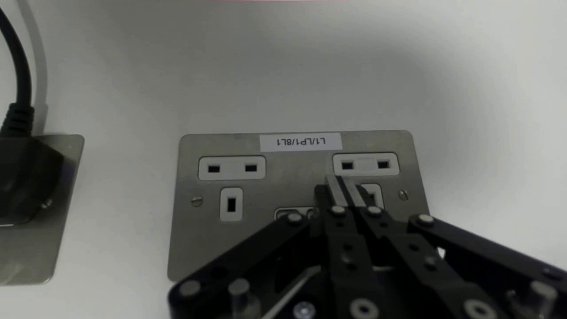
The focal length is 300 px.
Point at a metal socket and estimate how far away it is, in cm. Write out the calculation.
Location: (295, 177)
Endpoints: (173, 209), (414, 147)
Size in pixels = √((414 - 173)² + (209 - 147)²) = 249 px
Physical size ≈ 15.1 cm
Depth = focal length · physical size / size in pixels = 300 · 15.1 / 249 = 18.2 cm
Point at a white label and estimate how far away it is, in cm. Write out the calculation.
Location: (301, 142)
Endpoints: (259, 143), (341, 141)
Size in pixels = √((341 - 259)² + (143 - 141)²) = 82 px
Physical size ≈ 5.2 cm
Depth = focal length · physical size / size in pixels = 300 · 5.2 / 82 = 19.0 cm
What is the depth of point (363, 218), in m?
0.121
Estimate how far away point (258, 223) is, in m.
0.171
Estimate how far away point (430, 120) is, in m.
0.198
